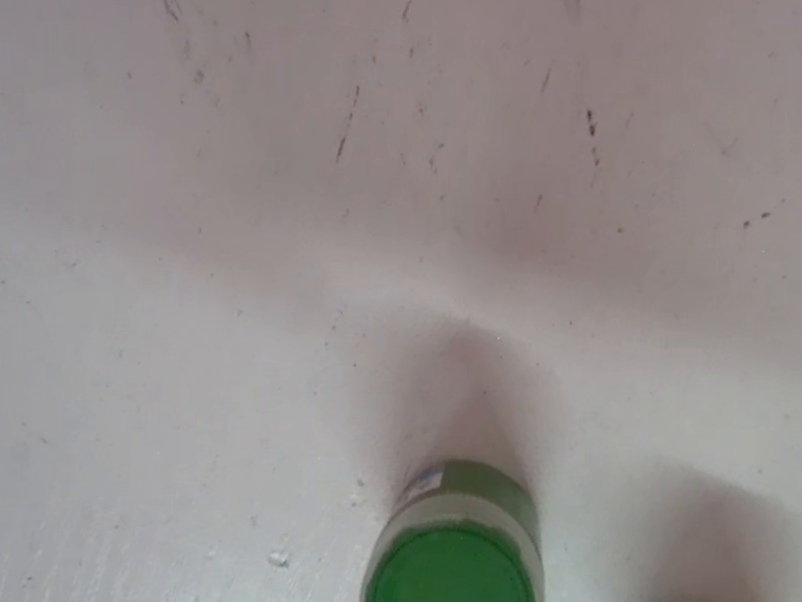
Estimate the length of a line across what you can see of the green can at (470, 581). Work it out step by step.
Actual span: about 3.2 cm
Opposite edges: (365, 581), (541, 581)
Span in pixels = 541 - 365 = 176 px
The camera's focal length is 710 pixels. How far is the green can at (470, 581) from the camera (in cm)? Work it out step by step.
Depth = focal length * actual span / span in pixels = 710 * 3.2 / 176 = 12.9 cm
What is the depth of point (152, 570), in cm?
16.3
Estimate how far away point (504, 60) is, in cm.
15.1
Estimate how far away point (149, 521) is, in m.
0.16
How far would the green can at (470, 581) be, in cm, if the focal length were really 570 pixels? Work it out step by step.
Depth = focal length * actual span / span in pixels = 570 * 3.2 / 176 = 10.4 cm
